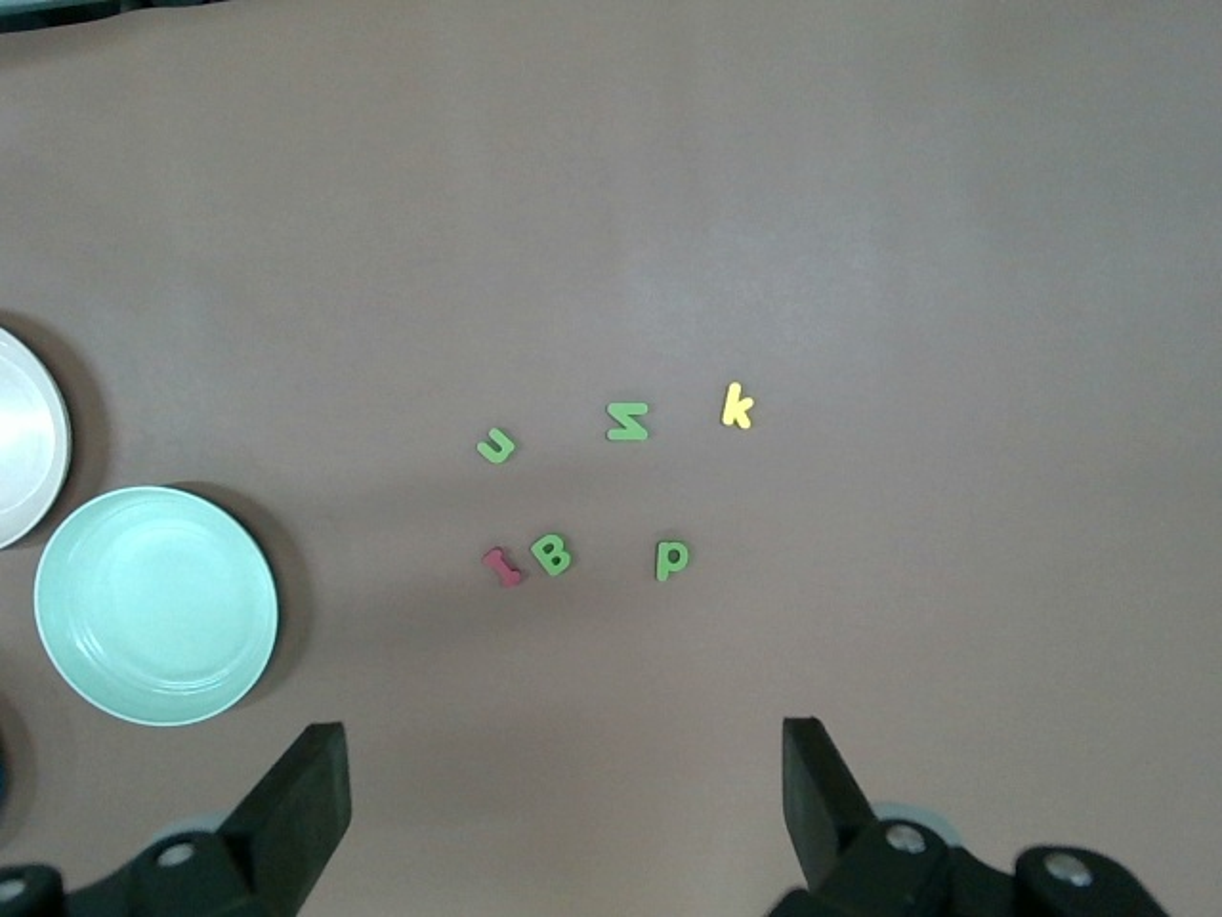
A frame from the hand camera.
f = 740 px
Operator: Let me know whether the green plate located at (155, 591) exceeds 50 centimeters in width. Answer yes or no.
Robot: No.
Operator: If I drew a straight line from the green letter located at (621, 411) to the green plate located at (155, 591), how long would it be (cm)? Number only.
Robot: 41.4
Operator: What's the z-distance of the green plate located at (155, 591) from the camera (cm)? Number only.
Robot: 60.8
Operator: Compute the depth of the green letter located at (621, 411) in camera coordinates. Measure in cm. Number only.
Robot: 58.6
